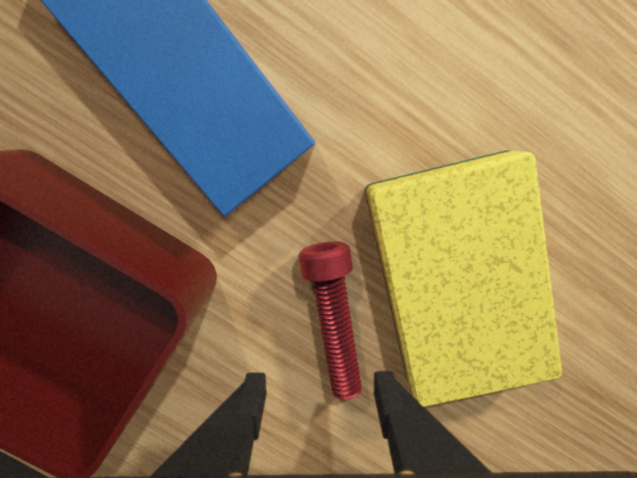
From this vantage point, how far off is the bolt located at column 333, row 313?
1) 0.40 m 2) 0.06 m 3) 0.21 m 4) 0.11 m
=> 3)
Camera distance of the bin located at column 83, row 314?
1) 0.58 m 2) 0.93 m 3) 0.36 m 4) 0.22 m
=> 4)
Tell me how far it is between the sponge located at column 468, row 276 and the spot at pixel column 350, row 419.
1) 0.11 m 2) 0.22 m
=> 1)
What's the depth of the spot at pixel column 625, row 399 in this frame?
1) 0.24 m 2) 0.13 m 3) 0.04 m 4) 0.07 m
=> 1)
Camera distance of the sponge located at column 468, row 276?
1) 0.33 m 2) 0.20 m
=> 2)
How far is the block located at column 191, row 90 from me, looking through this camera?
1) 0.16 m 2) 0.31 m
=> 1)
